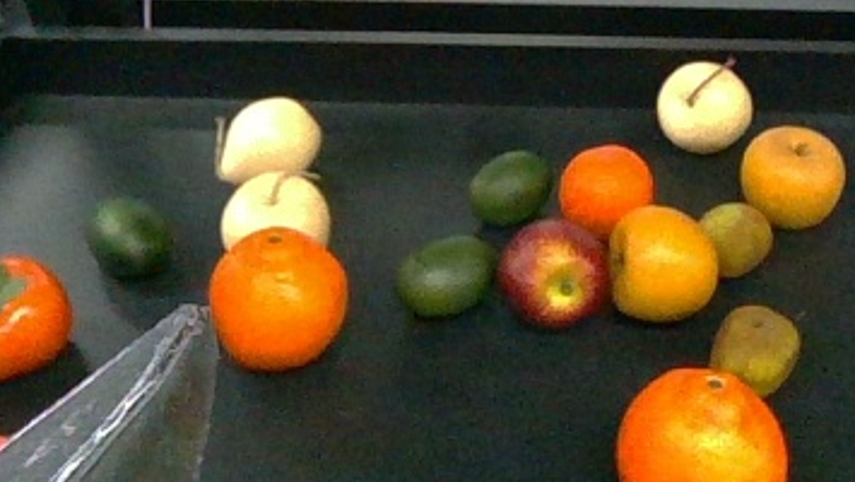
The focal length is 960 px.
need width of the green fruit at column 449, row 275
(Unit: millimetres) No need to be exact. Digits only.
=> 71
what is distance of the green fruit at column 449, row 275 to the camera
(Unit: millimetres) No need to be exact. Digits only.
=> 720
